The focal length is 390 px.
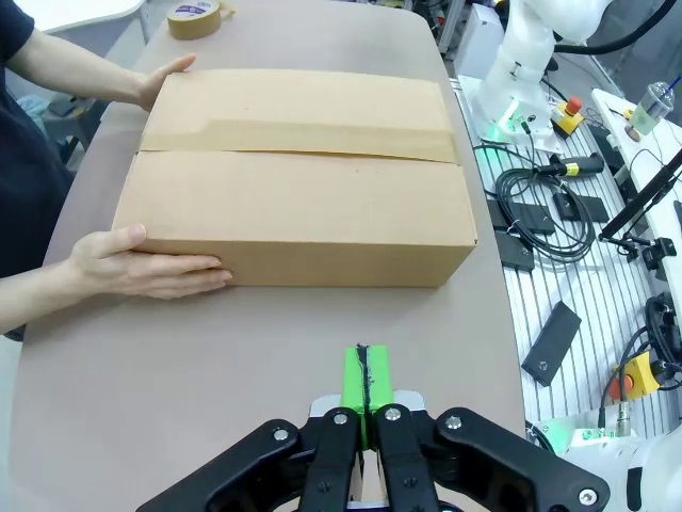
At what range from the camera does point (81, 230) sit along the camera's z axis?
0.424 m

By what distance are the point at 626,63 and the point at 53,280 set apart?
402.7 cm

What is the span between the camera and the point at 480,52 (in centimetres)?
186.9

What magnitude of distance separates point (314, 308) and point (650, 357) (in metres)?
0.594

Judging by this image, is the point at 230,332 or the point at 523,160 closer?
the point at 230,332

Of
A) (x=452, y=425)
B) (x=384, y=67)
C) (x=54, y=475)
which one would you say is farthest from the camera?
(x=384, y=67)

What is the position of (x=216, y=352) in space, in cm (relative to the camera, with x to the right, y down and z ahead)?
(-12.6, 9.5, 38.0)

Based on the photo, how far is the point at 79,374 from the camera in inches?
13.52

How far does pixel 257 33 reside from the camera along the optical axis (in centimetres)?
66.0

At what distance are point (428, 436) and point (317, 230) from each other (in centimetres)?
25.4

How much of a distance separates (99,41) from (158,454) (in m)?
2.881

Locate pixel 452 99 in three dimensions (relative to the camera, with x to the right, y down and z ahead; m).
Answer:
(0.201, -0.284, 0.622)

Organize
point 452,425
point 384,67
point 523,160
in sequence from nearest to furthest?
point 452,425 → point 384,67 → point 523,160

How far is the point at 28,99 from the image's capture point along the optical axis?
3.965 feet

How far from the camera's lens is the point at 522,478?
0.255 feet

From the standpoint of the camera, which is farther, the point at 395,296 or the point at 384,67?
the point at 384,67

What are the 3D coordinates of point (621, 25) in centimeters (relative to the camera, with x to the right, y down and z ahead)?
(260.0, -216.1, 233.8)

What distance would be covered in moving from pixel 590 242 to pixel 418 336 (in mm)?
489

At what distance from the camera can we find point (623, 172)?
2.631 ft

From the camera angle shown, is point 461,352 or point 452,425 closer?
point 452,425

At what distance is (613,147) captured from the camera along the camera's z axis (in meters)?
1.024

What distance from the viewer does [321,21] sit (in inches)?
27.67

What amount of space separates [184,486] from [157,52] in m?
0.767
